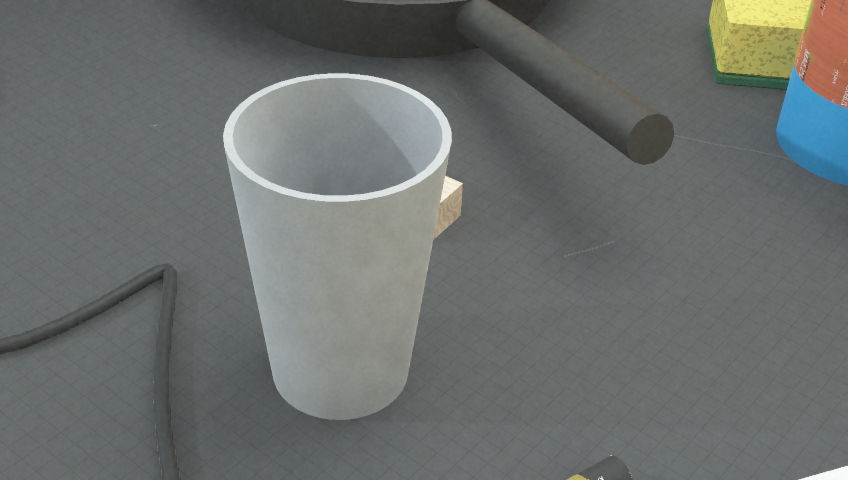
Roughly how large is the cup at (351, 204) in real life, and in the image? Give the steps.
Actual size ~ 12.3 cm
Edges: (324, 74), (392, 400)
Size in the image = sqrt((392 - 324)**2 + (400 - 74)**2) = 333 px
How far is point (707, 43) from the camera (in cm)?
66.3
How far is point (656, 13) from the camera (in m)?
0.69
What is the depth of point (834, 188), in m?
0.56
